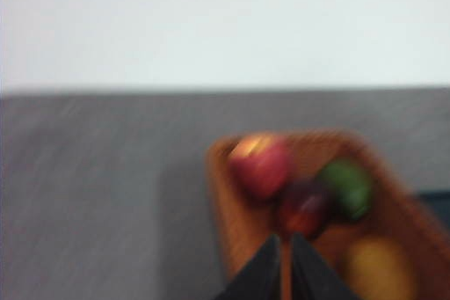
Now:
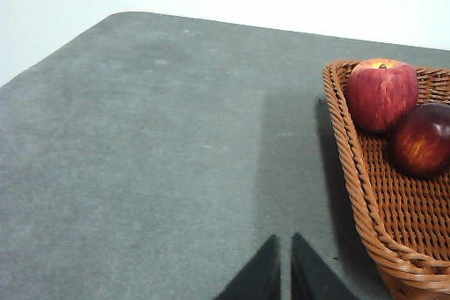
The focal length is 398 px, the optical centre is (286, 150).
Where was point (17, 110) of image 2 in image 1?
out of view
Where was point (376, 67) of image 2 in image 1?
[252, 148]
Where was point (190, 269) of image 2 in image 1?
out of view
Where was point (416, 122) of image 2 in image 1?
[292, 199]
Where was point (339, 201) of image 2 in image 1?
hidden
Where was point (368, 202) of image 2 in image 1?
out of view
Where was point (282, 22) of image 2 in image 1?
[166, 82]
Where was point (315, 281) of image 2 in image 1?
on the gripper
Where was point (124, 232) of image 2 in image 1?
out of view
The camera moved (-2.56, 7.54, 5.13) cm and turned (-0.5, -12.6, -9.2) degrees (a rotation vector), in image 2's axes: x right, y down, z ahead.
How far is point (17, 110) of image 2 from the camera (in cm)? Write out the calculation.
In image 1: out of view, so can't triangulate
Estimated depth ≈ 38.1 cm
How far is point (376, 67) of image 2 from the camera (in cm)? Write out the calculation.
In image 1: (252, 148)
Lens distortion: small
Corrected for the turn = (252, 148) rotated by (0.5, 12.6, 9.2) degrees = (341, 146)
Shift in y = 146 - 67 = 79 px
Pixels from centre = 146 - 150 = -4 px
Depth = (focal length * move down - pixels from centre * move ahead) / shift = (398 * 7.54 - (-4) * 5.13) / 79 = (3000.92 - (-20.52)) / 79 = 3021.44 / 79 = 38.2 cm
